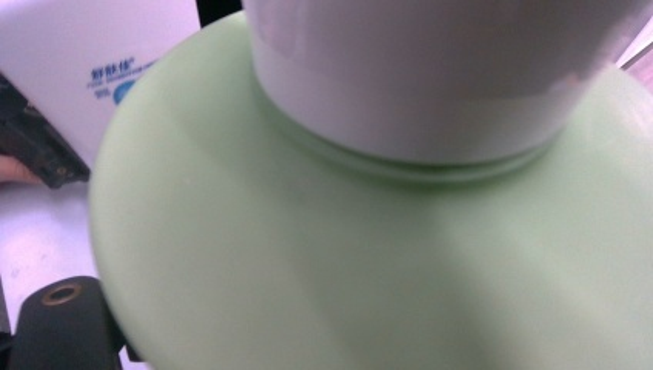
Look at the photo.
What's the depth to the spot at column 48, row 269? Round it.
Roughly 27 centimetres
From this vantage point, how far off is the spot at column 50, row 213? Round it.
Roughly 30 centimetres
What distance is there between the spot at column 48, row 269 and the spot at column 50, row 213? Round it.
Roughly 6 centimetres
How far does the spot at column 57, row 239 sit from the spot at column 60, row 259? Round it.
Roughly 2 centimetres
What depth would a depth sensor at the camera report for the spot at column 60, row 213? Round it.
Roughly 30 centimetres
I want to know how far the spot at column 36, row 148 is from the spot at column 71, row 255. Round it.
Roughly 9 centimetres
